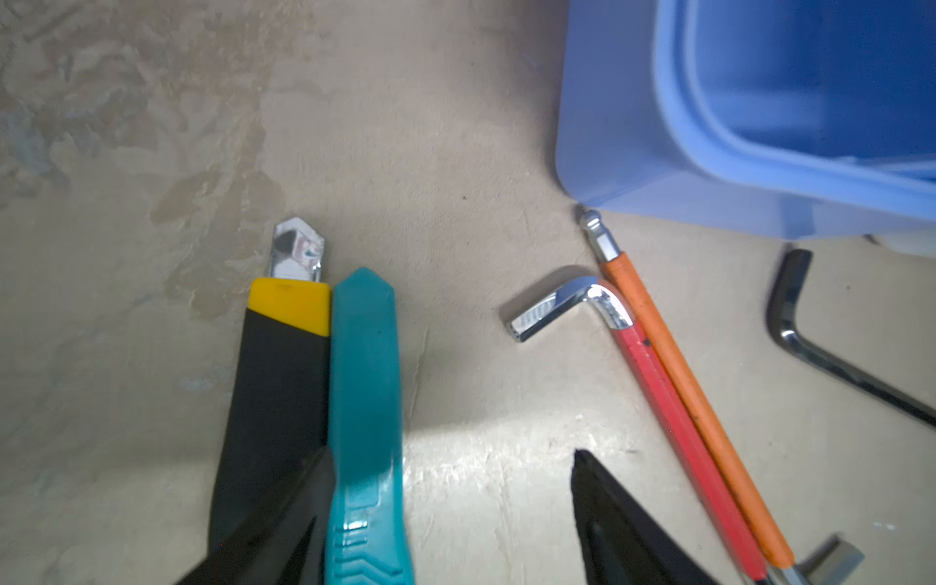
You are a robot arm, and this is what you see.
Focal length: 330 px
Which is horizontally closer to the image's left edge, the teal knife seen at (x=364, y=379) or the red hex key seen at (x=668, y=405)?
The teal knife.
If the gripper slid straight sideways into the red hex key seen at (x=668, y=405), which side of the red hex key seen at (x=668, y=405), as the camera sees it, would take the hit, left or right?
Left.
